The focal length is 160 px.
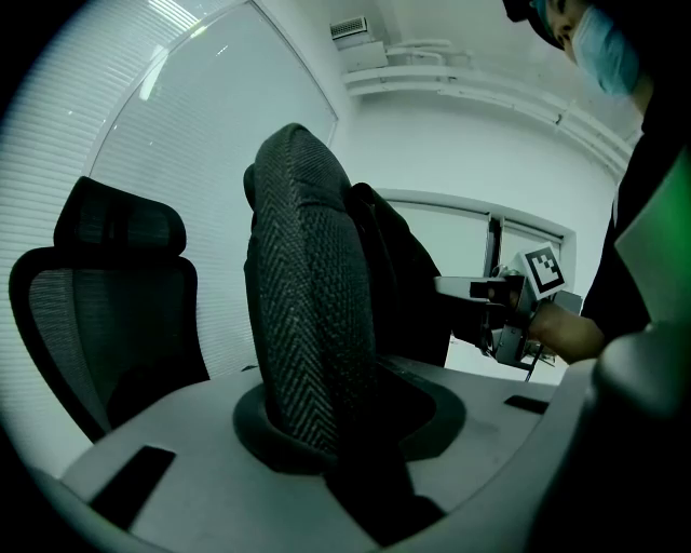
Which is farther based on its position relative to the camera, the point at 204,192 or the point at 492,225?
the point at 492,225

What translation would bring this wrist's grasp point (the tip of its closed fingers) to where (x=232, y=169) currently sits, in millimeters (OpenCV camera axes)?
(-553, -559, 488)

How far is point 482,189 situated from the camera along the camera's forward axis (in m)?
1.073

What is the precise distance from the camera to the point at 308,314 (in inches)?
2.39

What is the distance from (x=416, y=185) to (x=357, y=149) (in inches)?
29.55

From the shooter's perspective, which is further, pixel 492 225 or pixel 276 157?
pixel 492 225

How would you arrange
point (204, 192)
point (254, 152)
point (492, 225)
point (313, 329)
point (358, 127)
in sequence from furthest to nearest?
point (358, 127)
point (492, 225)
point (254, 152)
point (204, 192)
point (313, 329)

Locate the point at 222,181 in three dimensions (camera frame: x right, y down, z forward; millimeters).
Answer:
(-569, -428, 578)

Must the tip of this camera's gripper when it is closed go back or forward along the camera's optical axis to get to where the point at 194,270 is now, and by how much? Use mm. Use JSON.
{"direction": "forward", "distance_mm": 360}

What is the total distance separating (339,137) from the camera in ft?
4.364

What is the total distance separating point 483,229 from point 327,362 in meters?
1.755

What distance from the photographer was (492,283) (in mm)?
168

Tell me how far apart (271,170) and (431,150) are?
5.974ft

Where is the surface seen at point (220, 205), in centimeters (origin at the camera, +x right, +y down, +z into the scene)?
(-58.2, -32.1, 60.5)

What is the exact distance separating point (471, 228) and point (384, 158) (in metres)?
1.056

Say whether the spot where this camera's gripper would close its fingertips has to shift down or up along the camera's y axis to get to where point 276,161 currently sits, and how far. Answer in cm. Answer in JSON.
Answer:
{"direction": "up", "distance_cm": 10.9}

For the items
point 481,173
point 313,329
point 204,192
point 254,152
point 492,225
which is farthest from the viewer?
point 492,225

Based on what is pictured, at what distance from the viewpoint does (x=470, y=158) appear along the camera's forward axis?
109.6cm

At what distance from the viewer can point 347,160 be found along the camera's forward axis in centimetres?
149.7

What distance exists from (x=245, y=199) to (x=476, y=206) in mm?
1743

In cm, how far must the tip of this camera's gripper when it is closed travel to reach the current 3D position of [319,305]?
6.6

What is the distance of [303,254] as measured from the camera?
0.062 m

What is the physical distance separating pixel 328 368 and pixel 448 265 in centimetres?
154.7

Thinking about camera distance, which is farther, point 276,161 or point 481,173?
point 481,173

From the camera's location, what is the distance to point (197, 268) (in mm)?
562

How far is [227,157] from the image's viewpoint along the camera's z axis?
552 mm

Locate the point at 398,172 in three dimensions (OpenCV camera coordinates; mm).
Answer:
(475, -958, 1329)
